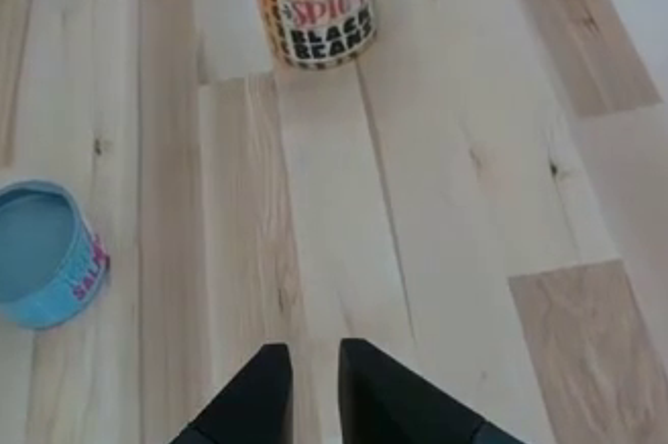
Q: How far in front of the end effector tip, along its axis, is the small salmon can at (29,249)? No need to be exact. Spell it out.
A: twenty centimetres
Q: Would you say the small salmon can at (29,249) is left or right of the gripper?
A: left
